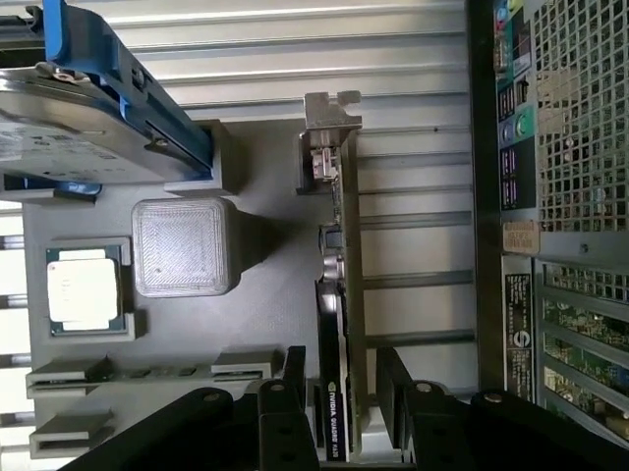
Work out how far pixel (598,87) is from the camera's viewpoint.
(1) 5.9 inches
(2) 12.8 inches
1
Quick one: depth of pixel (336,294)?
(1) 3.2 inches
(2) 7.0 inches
2
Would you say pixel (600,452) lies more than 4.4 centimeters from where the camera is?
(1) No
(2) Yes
2
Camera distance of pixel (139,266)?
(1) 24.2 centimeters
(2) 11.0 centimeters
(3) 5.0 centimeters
2
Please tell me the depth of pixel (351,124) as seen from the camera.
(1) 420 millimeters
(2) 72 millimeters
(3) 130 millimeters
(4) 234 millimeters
3
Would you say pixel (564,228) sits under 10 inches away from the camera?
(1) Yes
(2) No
1
